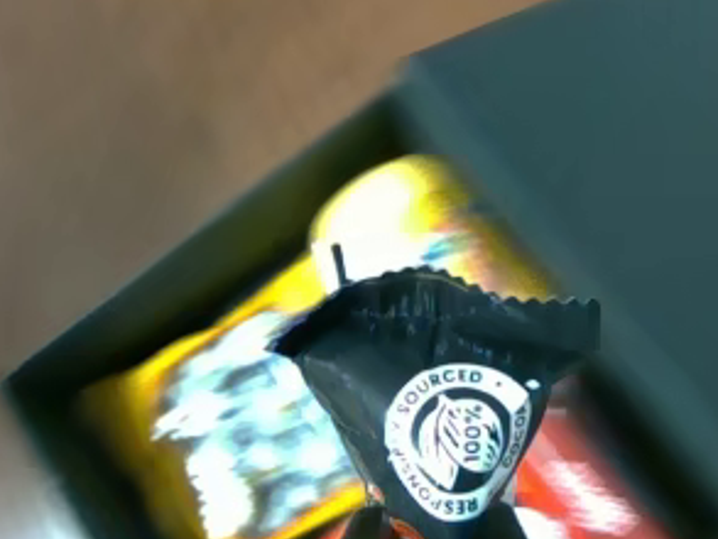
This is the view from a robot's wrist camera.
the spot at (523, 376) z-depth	86 millimeters.
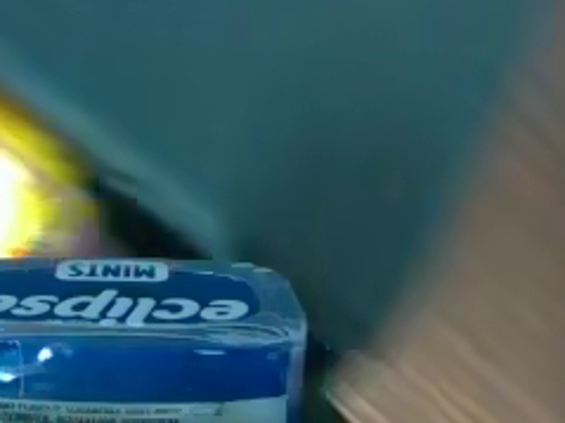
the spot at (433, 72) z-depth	255 millimeters.
